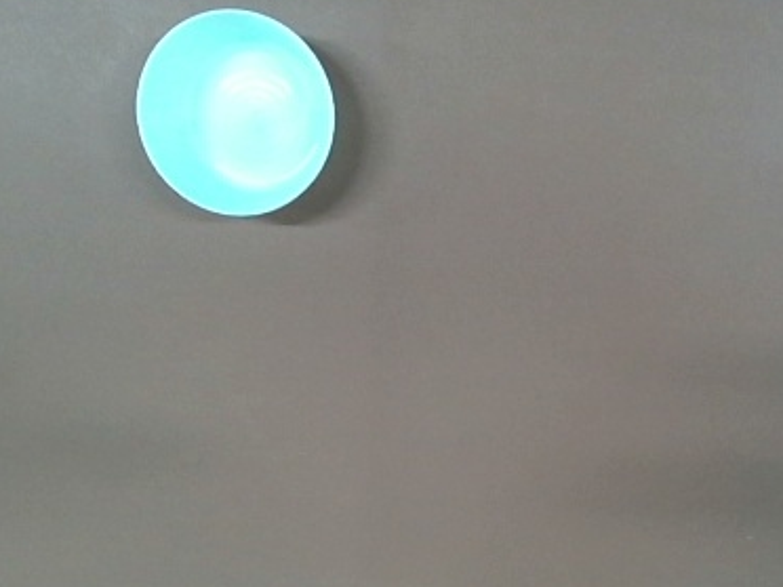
- What's the actual width across the blue bowl (mm)? Answer in a sentence.
- That'd be about 116 millimeters.
- What's the camera depth reading for the blue bowl (mm)? Tell me briefly.
- Somewhere near 515 millimeters.
